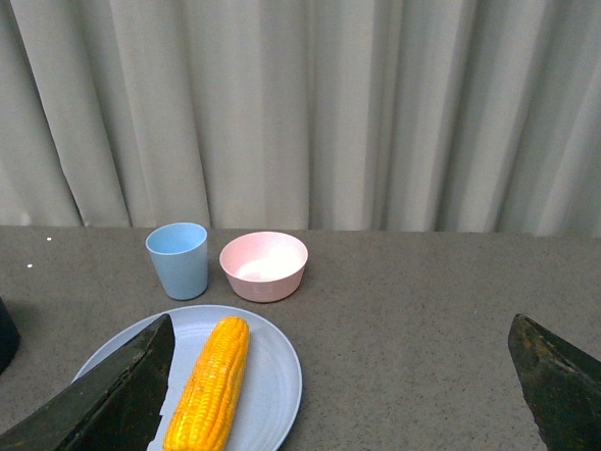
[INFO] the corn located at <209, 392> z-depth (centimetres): 35.6
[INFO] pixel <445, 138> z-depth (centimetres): 63.0
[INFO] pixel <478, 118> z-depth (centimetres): 63.3
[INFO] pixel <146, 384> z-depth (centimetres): 8.3
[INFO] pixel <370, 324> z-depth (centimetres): 49.7
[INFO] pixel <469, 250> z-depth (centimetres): 64.2
